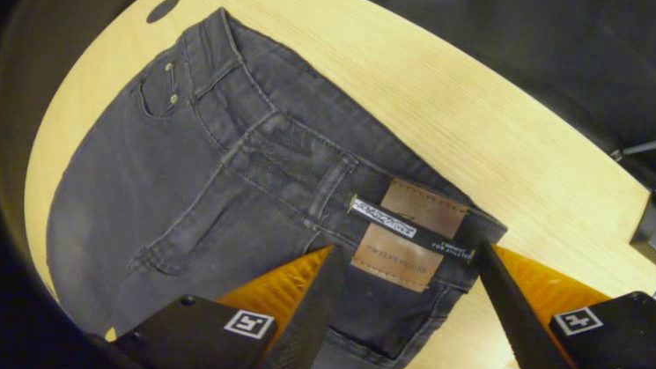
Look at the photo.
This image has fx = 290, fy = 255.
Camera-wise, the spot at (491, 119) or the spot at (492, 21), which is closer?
spot at (491, 119)
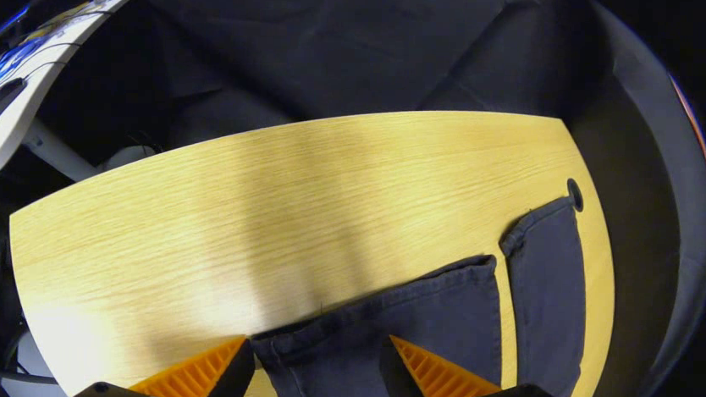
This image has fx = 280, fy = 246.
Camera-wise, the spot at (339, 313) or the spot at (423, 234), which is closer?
spot at (339, 313)
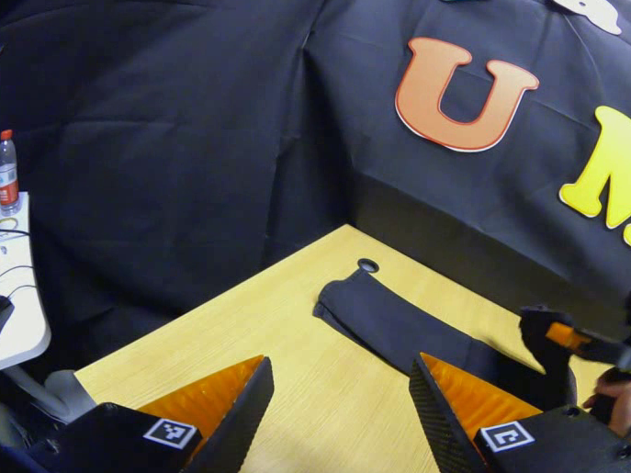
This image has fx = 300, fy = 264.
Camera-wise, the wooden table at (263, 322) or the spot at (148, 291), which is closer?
wooden table at (263, 322)
